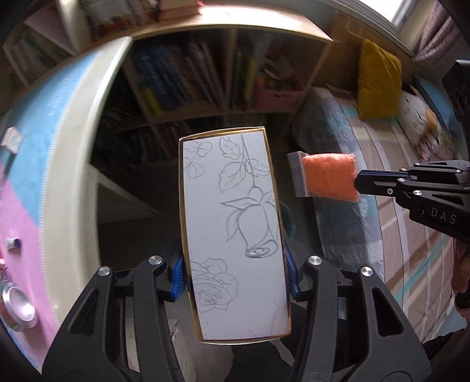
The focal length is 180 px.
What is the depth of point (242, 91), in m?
0.572
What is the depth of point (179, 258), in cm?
7.8
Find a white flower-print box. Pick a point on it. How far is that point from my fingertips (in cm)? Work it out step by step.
Where the fingertips would meet: pixel (235, 231), depth ~ 13.1 cm
White flower-print box: pixel (231, 232), depth ~ 7.6 cm
Forward = object depth - fingertip depth = 7.6 - 13.1 = -5.5 cm
Right of the fingertips ~ -0.2 cm
Down from the fingertips ~ -1.4 cm
Straight-line distance = sqrt(forward**2 + right**2 + down**2) = sqrt((-5.5)**2 + (-0.2)**2 + (-1.4)**2) = 5.7 cm
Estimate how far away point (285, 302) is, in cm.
6.8
